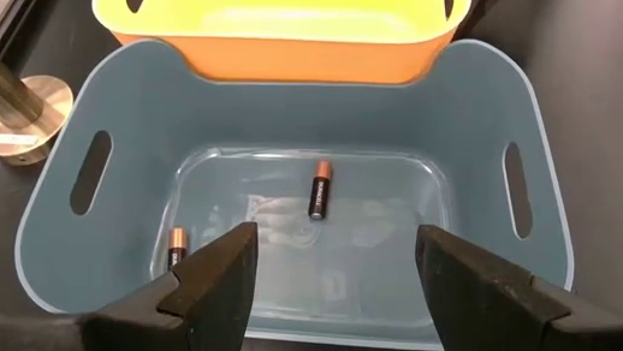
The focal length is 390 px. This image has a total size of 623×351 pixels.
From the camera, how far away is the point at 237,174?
1.142 feet

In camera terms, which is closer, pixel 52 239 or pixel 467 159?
pixel 52 239

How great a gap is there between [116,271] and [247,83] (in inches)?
6.56

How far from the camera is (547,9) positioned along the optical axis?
0.462 meters

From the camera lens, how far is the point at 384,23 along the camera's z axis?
16.70 inches

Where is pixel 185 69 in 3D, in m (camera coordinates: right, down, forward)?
(-0.094, -0.080, 0.289)

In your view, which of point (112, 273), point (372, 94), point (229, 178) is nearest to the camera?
point (112, 273)

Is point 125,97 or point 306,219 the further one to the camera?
point 306,219

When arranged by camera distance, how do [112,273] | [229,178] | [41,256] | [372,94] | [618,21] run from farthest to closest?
[618,21] → [229,178] → [372,94] → [112,273] → [41,256]

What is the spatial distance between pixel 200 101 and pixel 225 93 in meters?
0.023

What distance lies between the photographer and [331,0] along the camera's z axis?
420 mm

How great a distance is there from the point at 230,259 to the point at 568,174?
37.1 centimetres

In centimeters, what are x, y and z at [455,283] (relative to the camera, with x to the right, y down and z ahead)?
(3.1, 2.3, 8.4)

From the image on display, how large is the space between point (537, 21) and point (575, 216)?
24.6cm

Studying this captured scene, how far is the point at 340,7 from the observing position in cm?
42.6

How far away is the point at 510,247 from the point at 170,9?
1.178ft

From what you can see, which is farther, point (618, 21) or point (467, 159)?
point (618, 21)

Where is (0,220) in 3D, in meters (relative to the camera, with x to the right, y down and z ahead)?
(-0.280, 0.040, 0.340)

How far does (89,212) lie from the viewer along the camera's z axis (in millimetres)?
248

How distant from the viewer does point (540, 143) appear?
0.706 ft

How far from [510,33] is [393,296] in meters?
0.335

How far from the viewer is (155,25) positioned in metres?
0.354

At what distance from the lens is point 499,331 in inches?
2.72
